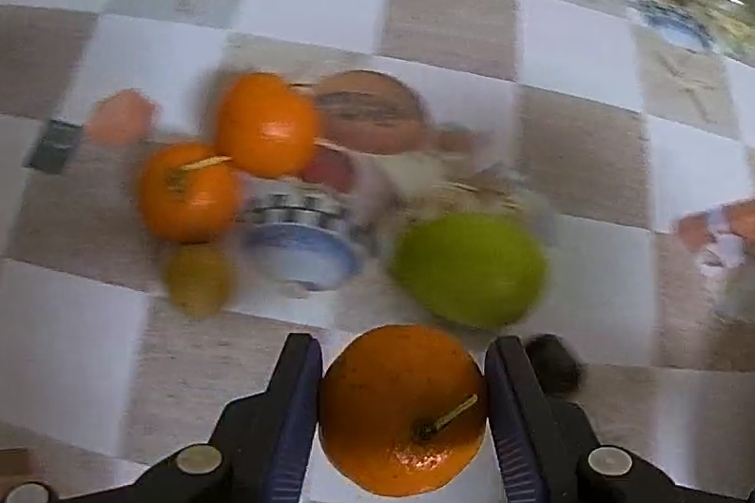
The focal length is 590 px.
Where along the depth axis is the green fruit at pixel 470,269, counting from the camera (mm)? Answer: Approximately 191 millimetres.
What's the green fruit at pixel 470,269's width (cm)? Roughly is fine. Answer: I'd put it at 5 centimetres.
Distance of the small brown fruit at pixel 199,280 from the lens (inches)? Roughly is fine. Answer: Approximately 7 inches.
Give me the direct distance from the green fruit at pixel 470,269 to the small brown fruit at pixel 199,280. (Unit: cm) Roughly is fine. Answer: Straight line: 9 centimetres.
